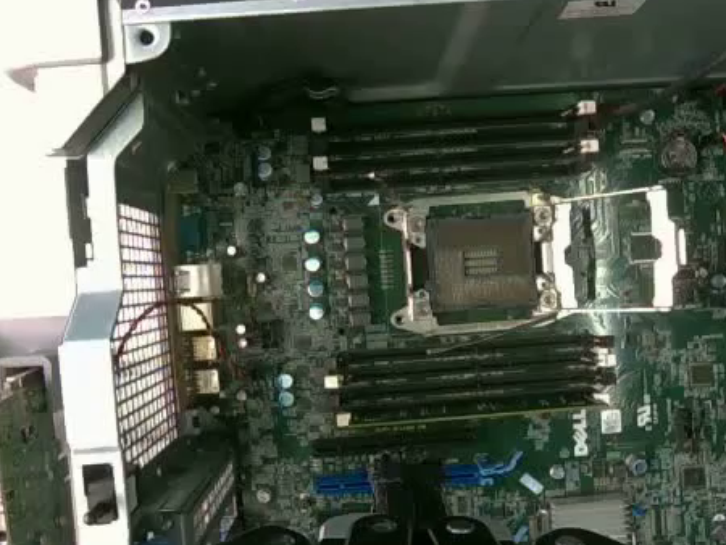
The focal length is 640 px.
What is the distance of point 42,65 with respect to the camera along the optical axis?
0.668 feet

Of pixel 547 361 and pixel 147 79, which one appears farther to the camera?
pixel 547 361

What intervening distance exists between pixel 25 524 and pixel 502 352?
25.6 centimetres

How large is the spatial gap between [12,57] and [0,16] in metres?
0.013

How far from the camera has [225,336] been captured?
0.347 m

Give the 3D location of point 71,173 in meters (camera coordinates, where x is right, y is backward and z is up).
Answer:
(-0.099, -0.218, 0.034)

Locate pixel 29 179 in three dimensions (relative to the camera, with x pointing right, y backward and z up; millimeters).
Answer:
(-193, -371, 54)

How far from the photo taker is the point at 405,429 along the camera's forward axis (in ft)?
1.150

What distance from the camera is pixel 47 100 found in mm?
206

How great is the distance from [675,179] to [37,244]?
36.7 cm

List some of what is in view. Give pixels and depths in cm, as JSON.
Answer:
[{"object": "open CPU socket", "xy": [481, 260], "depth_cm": 35.0}, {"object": "gpu", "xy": [31, 500], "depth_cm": 30.7}, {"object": "motherboard", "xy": [504, 381], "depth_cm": 35.0}]

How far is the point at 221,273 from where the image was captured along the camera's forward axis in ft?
1.070

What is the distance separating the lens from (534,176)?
35.1 centimetres

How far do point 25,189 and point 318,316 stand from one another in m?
0.188

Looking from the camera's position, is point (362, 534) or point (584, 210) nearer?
point (362, 534)

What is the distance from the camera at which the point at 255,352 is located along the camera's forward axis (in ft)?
1.149

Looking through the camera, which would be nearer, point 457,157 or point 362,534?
point 362,534

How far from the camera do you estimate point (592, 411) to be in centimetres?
35.3
